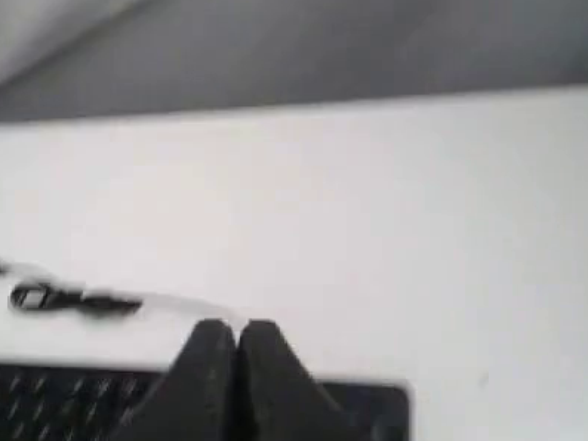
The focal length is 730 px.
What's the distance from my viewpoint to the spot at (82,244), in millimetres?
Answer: 606 millimetres.
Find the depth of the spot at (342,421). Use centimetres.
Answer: 8.4 centimetres.
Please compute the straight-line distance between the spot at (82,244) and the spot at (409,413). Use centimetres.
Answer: 31.3 centimetres.
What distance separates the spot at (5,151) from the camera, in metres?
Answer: 0.719 metres.
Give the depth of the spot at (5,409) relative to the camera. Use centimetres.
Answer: 48.0 centimetres.
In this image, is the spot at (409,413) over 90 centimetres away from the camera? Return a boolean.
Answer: False
